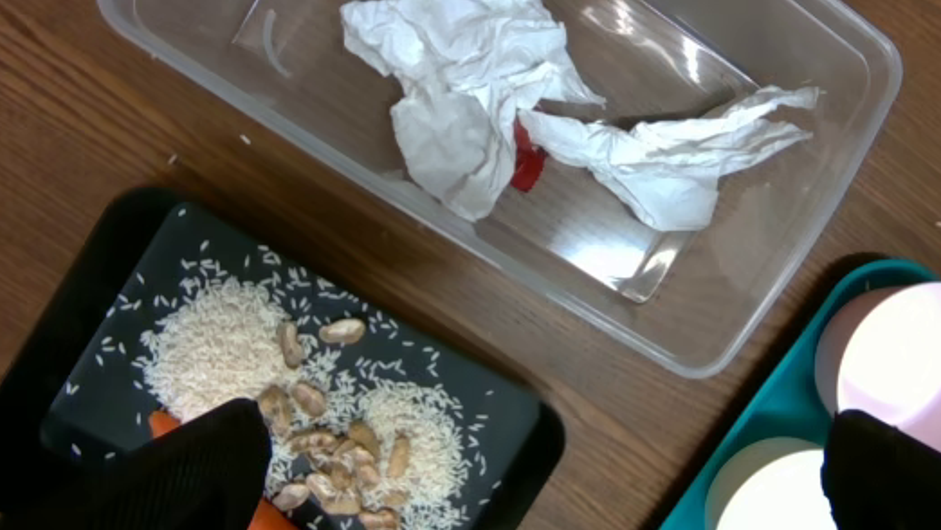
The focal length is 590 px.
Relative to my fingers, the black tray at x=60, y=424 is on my left.
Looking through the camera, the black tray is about 33 centimeters away.
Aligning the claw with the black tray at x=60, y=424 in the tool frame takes 28 centimeters to the left and 18 centimeters down.
